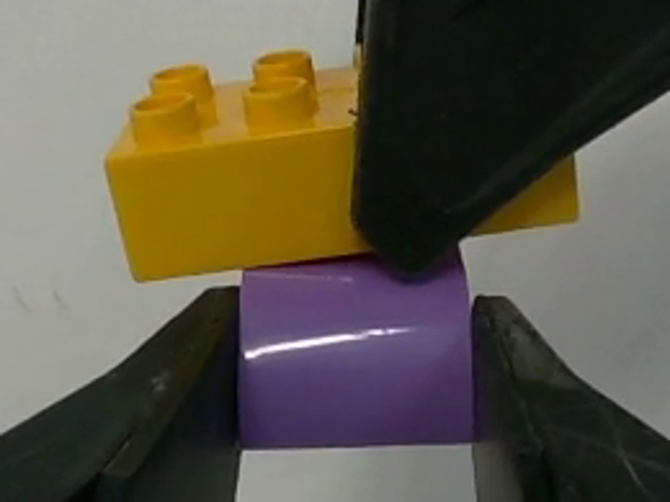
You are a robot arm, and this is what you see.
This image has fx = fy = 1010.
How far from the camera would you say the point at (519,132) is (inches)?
4.8
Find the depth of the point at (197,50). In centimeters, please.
39.9
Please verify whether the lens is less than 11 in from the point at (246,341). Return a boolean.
True
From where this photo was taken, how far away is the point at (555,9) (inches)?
4.5
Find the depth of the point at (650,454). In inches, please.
3.4
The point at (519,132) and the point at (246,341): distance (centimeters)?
4.5
